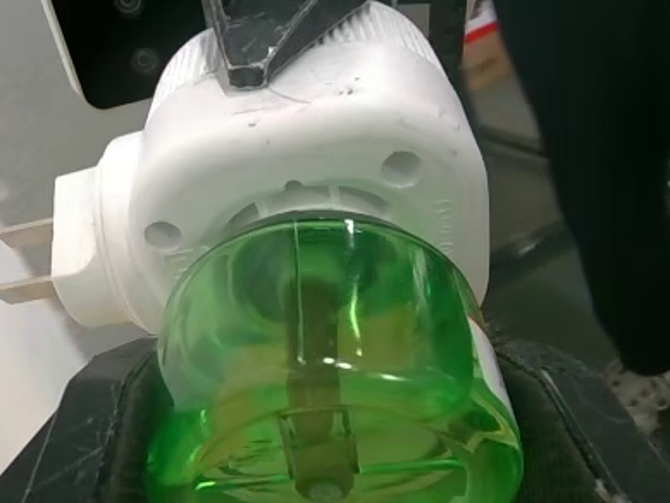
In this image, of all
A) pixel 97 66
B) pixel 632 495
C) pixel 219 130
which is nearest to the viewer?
pixel 632 495

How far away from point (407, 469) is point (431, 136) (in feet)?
0.14

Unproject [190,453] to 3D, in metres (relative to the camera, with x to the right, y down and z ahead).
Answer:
(-0.015, 0.021, 0.070)

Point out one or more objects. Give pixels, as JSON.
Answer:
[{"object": "green transparent liquid bottle", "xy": [331, 400]}]

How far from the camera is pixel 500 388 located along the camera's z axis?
0.08 metres

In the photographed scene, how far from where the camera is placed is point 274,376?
0.229 ft

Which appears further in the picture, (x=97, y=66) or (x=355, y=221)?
(x=97, y=66)

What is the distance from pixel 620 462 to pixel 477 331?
0.072 ft

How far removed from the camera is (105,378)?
0.08 m

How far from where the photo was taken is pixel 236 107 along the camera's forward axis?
0.09 m

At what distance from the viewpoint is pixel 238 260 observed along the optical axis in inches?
3.12

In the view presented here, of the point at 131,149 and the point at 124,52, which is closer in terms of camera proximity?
the point at 131,149

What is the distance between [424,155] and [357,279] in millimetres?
23

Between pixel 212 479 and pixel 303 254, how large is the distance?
2.7cm

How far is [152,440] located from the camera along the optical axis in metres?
0.08

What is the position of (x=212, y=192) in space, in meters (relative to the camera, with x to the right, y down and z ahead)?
(-0.017, -0.008, 0.092)

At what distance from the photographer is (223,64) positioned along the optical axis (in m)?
0.10

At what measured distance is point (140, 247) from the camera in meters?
0.10
